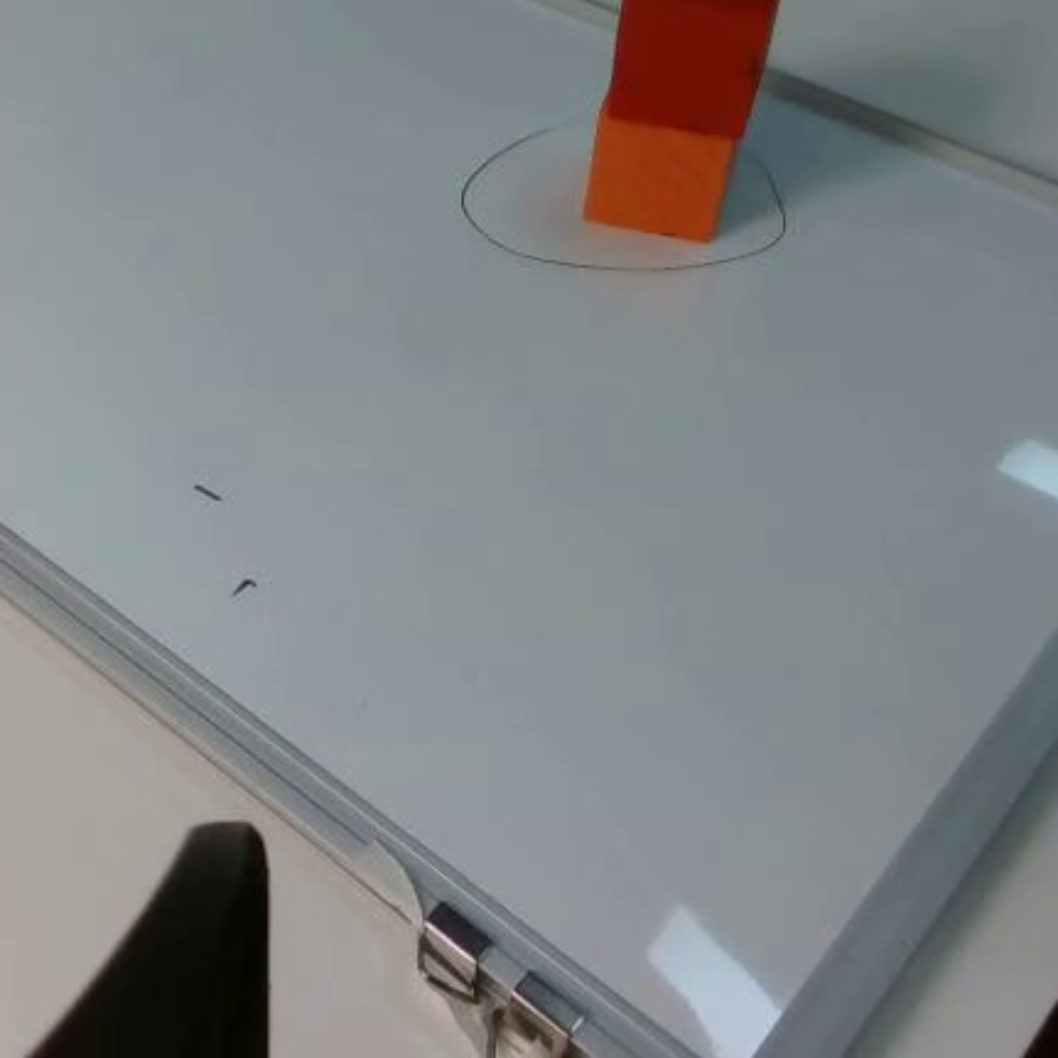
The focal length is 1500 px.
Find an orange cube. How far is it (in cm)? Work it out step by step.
Location: (656, 180)
Opposite edges: (593, 160), (724, 193)
Size in the image = sqrt((724 - 593)**2 + (193 - 160)**2) = 135 px
Real size ~ 4.9 cm
Distance from the camera = focal length * real size / size in the image = 1500 * 4.9 / 135 = 54.4 cm
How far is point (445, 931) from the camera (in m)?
0.40
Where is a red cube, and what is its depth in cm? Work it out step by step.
Location: (700, 8)
Opposite edges: (623, 13), (770, 43)
Size in the image = sqrt((770 - 623)**2 + (43 - 13)**2) = 150 px
Real size ~ 5.0 cm
Distance from the camera = focal length * real size / size in the image = 1500 * 5.0 / 150 = 50.0 cm
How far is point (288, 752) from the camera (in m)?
0.44
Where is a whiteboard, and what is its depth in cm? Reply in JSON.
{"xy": [644, 585], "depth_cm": 47.5}
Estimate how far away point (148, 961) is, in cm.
8.9
